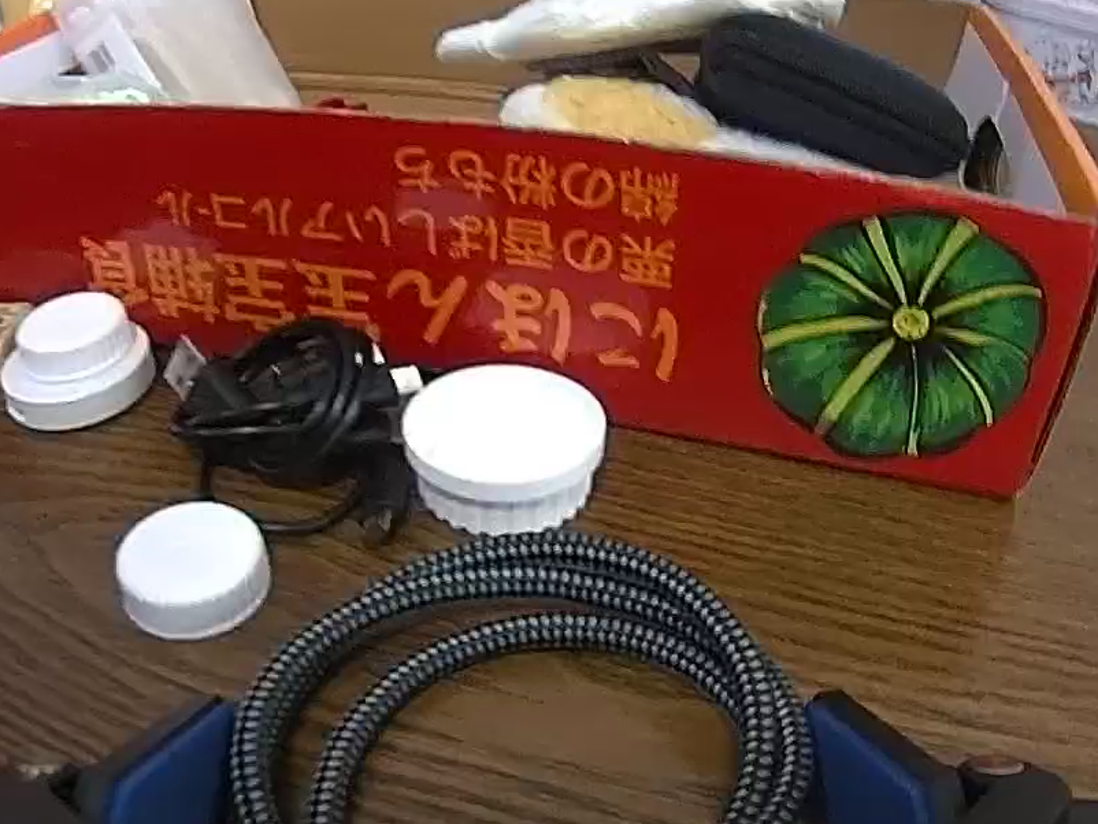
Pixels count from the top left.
**Question:** If you listed the objects in the order a Hebrew reader scans a line, which comes last, the white lid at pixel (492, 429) or the small white cap at pixel (195, 559)?
**Answer:** the small white cap

**Question:** If the arms must not cross, with one working from the image's left and the other from its right, which object goes to the right arm, the white lid or the small white cap at pixel (195, 559)?
**Answer:** the white lid

**Question:** After turning the picture upside down, would the white lid end up nearer the top edge than the small white cap at pixel (195, 559)?
**Answer:** no

**Question:** If the picture were mirrored top-to-bottom, would the white lid then sit nearer the bottom edge than the small white cap at pixel (195, 559)?
**Answer:** yes

